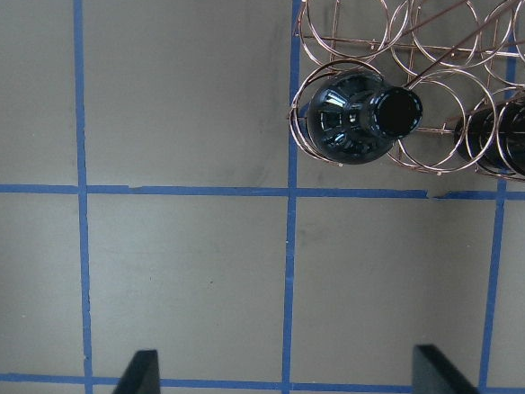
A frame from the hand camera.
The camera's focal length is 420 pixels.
Using the camera on the wrist, should the hand be nudged up or down to point right at the bottle at column 359, row 113?
Options: down | up
up
Must the jaws be moved left so they line up with the bottle at column 359, row 113?
Options: No | Yes
No
How far must the end effector move forward until its tips are level with the bottle at column 359, row 113?
Options: 9.8 inches | 4.6 inches | 6.7 inches
4.6 inches
